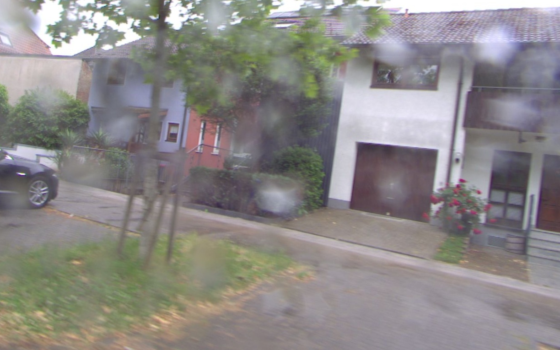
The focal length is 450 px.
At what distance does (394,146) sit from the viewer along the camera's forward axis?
47.9 feet

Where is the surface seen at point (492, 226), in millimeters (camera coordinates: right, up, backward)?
(6250, -1456, -14360)

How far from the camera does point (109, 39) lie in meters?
6.64

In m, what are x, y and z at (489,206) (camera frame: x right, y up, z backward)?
(5.43, -0.78, -12.59)

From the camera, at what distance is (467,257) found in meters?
11.3

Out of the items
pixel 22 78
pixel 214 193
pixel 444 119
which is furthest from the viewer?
pixel 22 78

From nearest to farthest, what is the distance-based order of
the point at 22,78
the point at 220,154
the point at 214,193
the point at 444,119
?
the point at 214,193
the point at 444,119
the point at 220,154
the point at 22,78

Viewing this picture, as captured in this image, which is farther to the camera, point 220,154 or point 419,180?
point 220,154

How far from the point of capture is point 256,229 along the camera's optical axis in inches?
416

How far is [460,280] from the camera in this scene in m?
8.34

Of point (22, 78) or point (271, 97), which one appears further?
point (22, 78)

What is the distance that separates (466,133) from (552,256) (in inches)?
151

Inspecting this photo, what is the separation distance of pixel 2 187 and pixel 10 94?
22.6m

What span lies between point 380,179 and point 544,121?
4530mm

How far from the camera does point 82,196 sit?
11457 millimetres

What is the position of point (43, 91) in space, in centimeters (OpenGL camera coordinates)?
(-1270, 432, -2285)

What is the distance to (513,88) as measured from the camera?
1312cm

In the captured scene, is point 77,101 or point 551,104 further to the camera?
point 77,101

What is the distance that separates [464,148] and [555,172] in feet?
8.32

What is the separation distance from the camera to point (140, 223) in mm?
8744

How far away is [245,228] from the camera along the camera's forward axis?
10.6 m

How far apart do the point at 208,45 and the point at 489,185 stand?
10.9 m

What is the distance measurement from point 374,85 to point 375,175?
2.77 m
